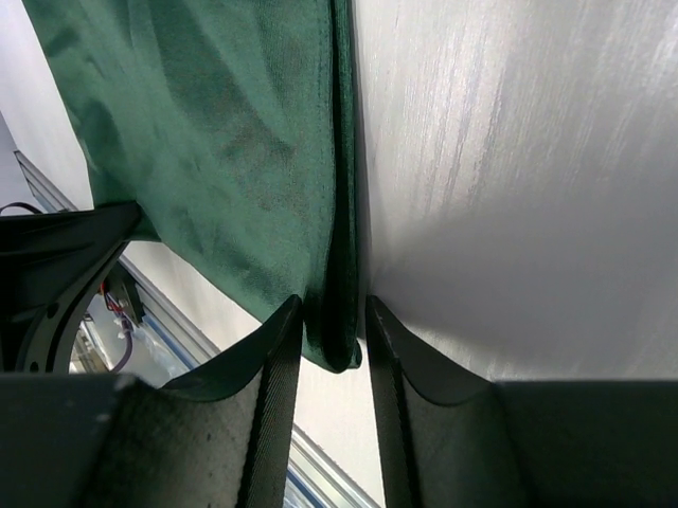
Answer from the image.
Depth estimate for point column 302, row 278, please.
That's 6.3 in.

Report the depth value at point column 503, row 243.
Point column 503, row 243 sits about 4.1 in away.

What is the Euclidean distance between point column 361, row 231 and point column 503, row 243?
I get 1.9 in.

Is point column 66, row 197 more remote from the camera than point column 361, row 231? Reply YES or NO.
YES

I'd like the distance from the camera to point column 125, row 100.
Point column 125, row 100 sits about 9.0 in away.

